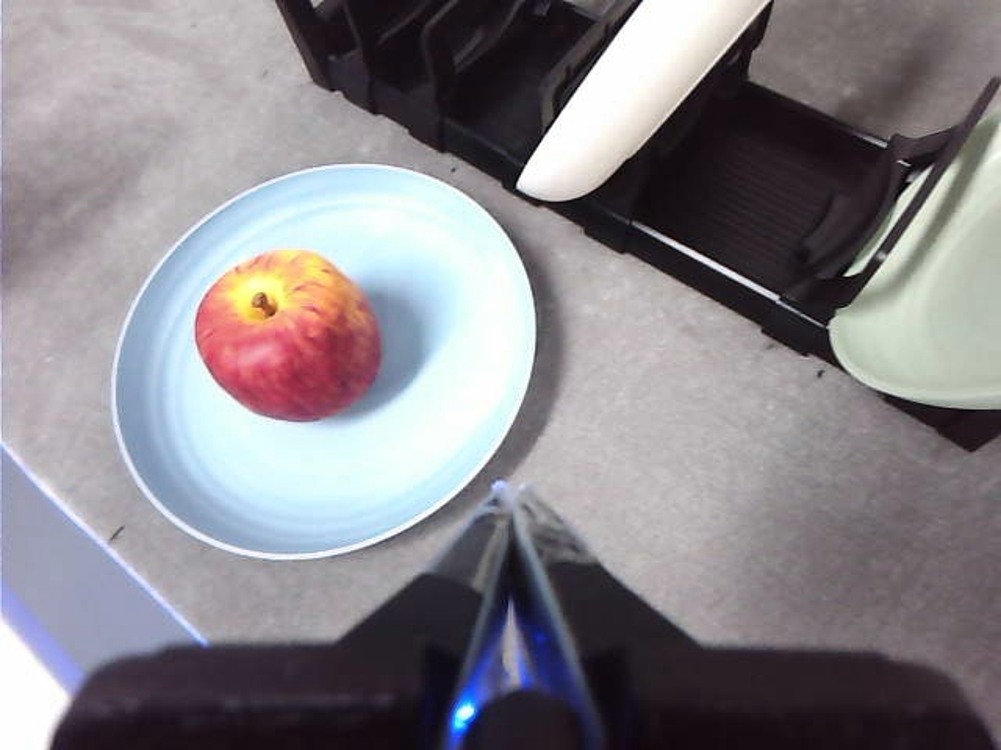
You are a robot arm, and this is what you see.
If a slot were just wide enough for the plate @ (440, 392) to pass through, could the apple pass through it too? -> yes
Suppose the robot wants the apple dead centre in its view. Should it rotate the camera right or left? -> left
When adding a border on one side to centre the apple, which side gets the border, left or right? -> left
